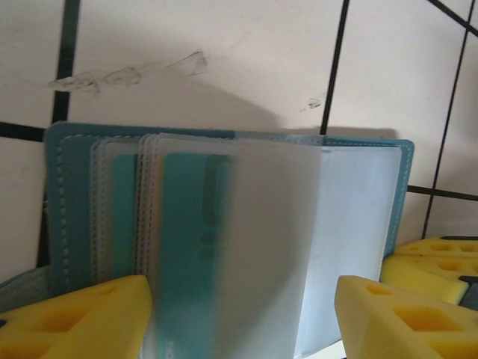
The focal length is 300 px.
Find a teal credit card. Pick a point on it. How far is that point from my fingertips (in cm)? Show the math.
Where the fingertips would meet: at (242, 288), depth ≈ 9.4 cm
Teal credit card: at (195, 179), depth ≈ 9.0 cm
Forward = object depth - fingertip depth = 9.0 - 9.4 = -0.4 cm
Right of the fingertips ≈ -1.4 cm
Down from the fingertips ≈ -3.5 cm
Total distance = √(forward² + right² + down²) = √((-0.4)² + (-1.4)² + (-3.5)²) = 3.8 cm
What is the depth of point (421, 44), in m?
0.15
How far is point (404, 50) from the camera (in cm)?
14.9
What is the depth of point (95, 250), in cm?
8.7
